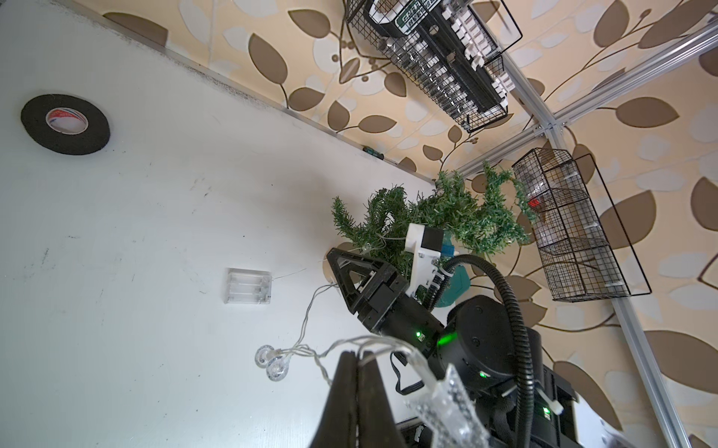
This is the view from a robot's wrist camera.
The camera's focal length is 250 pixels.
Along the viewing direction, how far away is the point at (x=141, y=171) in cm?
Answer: 43.2 cm
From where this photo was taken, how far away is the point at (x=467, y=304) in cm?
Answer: 22.6 cm
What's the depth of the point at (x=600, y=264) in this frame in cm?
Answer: 62.0 cm
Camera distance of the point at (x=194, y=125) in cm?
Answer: 51.3 cm
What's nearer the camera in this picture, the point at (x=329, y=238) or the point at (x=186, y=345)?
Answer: The point at (x=186, y=345)
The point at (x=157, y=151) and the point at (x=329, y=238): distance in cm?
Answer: 37.7 cm
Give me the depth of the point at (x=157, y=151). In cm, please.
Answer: 45.7 cm
